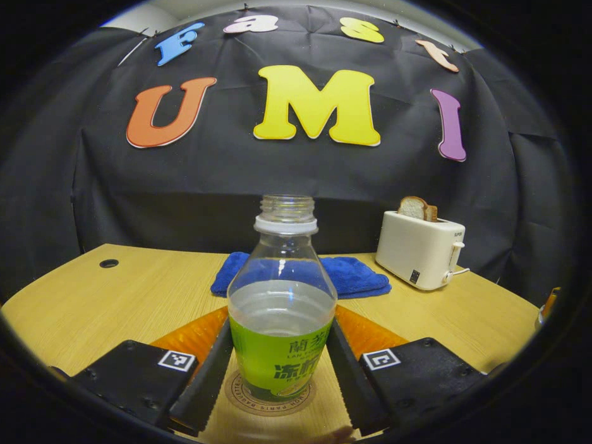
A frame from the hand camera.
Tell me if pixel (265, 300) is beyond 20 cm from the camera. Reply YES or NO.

NO

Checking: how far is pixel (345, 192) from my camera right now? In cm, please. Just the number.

45.9

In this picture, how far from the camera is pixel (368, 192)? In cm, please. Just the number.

46.8

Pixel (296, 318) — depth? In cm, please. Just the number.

8.7

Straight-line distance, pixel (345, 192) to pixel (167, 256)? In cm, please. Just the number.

46.0

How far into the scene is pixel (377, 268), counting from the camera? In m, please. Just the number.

0.431

